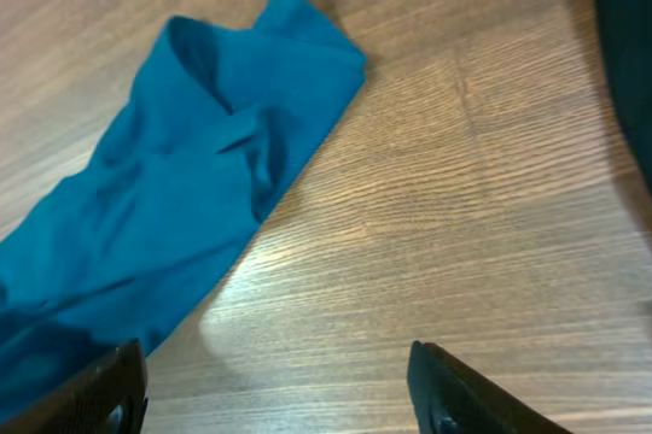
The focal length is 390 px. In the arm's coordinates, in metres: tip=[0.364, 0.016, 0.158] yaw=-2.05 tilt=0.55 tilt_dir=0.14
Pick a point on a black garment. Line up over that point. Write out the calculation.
Black garment: at (636, 29)
Where the gripper would land: (374, 272)
Gap right in the picture ≈ 0.129 m
Gap up in the picture ≈ 0.128 m
Picture right, in the arm's axes = (cos(yaw), sin(yaw)) = (cos(-2.05), sin(-2.05)) = (-0.461, -0.887)
Picture up, in the arm's axes = (-sin(yaw), cos(yaw)) = (0.887, -0.461)
Move = gap right × picture right + gap up × picture up = 0.129 × (-0.461, -0.887) + 0.128 × (0.887, -0.461) = (0.054, -0.173) m
Goal = tip + move = (0.364, 0.016) + (0.054, -0.173) = (0.418, -0.157) m
Distance to move = √(0.054² + (-0.173)²) = 0.181 m
Lined up before the move (within 0.02 m)? 0.181 ≥ 0.02, so no
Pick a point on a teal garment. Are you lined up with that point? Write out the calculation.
Teal garment: at (127, 242)
Where the gripper would land: (374, 272)
Gap right in the picture ≈ -0.188 m
Gap up in the picture ≈ 0.015 m
Picture right, in the arm's axes = (cos(yaw), sin(yaw)) = (cos(-2.05), sin(-2.05)) = (-0.461, -0.887)
Picture up, in the arm's axes = (-sin(yaw), cos(yaw)) = (0.887, -0.461)
Move = gap right × picture right + gap up × picture up = -0.188 × (-0.461, -0.887) + 0.015 × (0.887, -0.461) = (0.100, 0.160) m
Goal = tip + move = (0.364, 0.016) + (0.100, 0.160) = (0.464, 0.176) m
Distance to move = √(0.100² + 0.160²) = 0.189 m
Lined up (within 0.02 m)? 0.189 ≥ 0.02, so no
